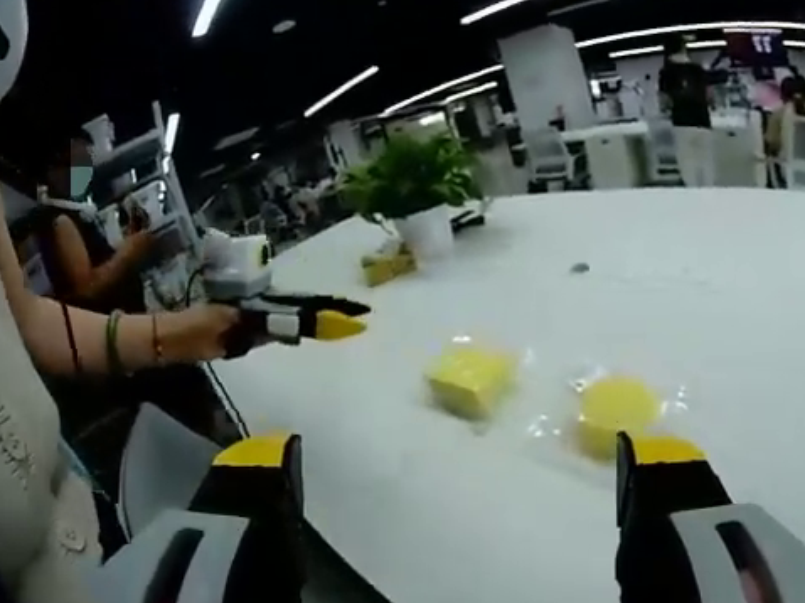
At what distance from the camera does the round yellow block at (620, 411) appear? 28.8 cm
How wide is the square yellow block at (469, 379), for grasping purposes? 9.4 cm
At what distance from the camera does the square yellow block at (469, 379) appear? 39.6 cm
